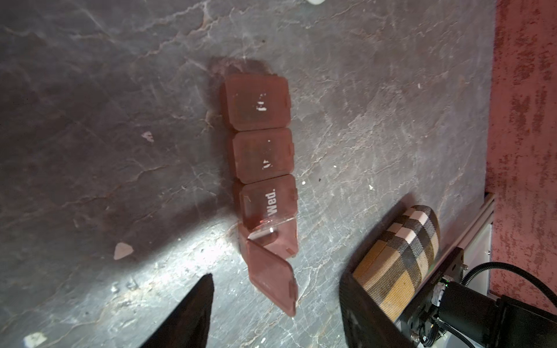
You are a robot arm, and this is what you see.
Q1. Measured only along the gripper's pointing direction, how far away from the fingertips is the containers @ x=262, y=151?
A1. 49 millimetres

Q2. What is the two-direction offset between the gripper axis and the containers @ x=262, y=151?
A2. Left by 7 millimetres; up by 46 millimetres

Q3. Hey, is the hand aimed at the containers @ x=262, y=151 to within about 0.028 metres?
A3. Nope

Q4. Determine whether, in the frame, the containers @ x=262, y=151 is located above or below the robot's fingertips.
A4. Above

